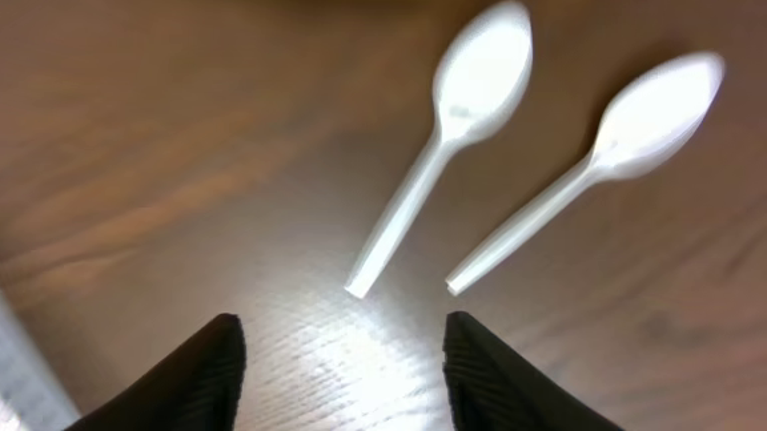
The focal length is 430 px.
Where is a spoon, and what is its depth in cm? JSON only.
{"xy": [655, 111], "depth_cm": 22.8}
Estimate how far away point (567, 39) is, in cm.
22.3
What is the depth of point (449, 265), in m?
0.25
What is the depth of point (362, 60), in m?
0.23
